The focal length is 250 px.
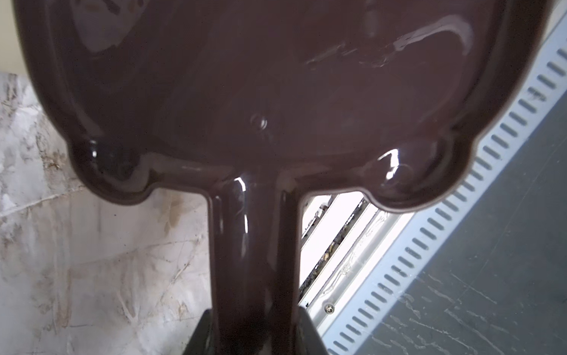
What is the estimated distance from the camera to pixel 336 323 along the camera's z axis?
0.282 metres

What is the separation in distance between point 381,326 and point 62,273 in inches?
14.61

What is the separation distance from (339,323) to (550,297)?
7.81 inches

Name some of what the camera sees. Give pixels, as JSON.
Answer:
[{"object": "dark brown dustpan", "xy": [266, 58]}]

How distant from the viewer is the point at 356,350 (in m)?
0.286

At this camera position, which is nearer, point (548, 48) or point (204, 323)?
point (204, 323)

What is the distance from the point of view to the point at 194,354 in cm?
6.1

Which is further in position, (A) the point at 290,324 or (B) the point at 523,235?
(B) the point at 523,235

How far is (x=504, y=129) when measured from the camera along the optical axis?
25.6 cm

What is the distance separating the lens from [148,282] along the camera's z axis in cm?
27.7

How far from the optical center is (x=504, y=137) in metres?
0.257

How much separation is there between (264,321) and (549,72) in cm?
31.2

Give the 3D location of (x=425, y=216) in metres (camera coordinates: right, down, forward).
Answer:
(0.135, 0.036, 0.267)

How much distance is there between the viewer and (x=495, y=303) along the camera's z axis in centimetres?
27.9

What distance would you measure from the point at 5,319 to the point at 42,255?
0.365 feet

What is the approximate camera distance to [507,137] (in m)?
0.257

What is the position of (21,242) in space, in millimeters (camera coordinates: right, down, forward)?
(-318, 73, 269)

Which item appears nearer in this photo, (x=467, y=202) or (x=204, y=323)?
(x=204, y=323)
